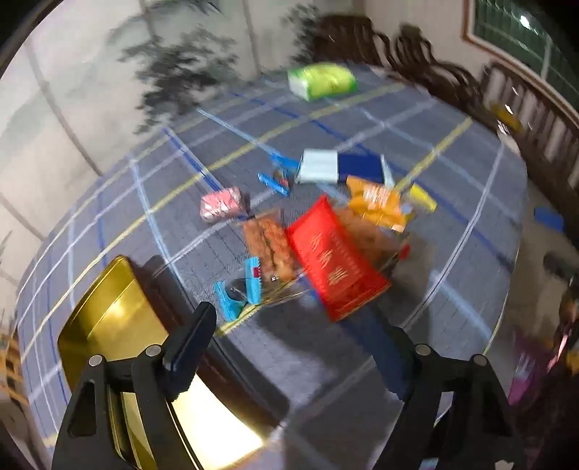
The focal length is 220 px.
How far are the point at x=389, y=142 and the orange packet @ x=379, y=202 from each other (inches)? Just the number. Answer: 6.7
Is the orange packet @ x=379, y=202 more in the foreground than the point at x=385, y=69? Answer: Yes.
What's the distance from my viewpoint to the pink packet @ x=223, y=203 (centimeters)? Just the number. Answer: 24.5
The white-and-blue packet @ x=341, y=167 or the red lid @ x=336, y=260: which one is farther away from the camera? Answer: white-and-blue packet
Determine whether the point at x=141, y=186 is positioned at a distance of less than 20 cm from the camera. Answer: No.
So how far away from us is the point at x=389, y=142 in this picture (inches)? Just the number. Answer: 12.2
